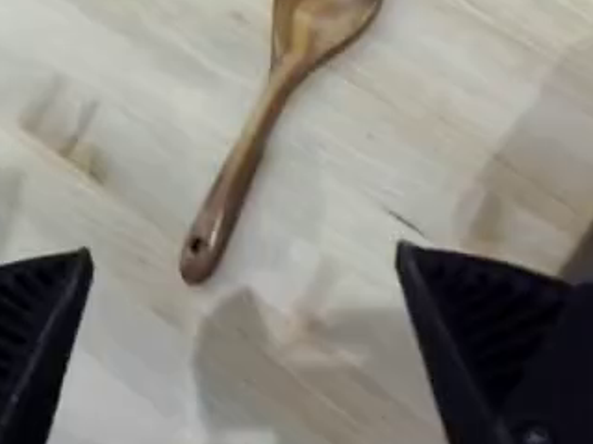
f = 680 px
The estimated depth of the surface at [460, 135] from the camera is 43.5 cm.
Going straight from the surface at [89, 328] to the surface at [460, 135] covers 26.4 cm.
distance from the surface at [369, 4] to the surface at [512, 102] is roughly 10.9 cm
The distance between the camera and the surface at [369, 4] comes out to 43.3 cm.
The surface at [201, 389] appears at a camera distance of 41.8 cm.
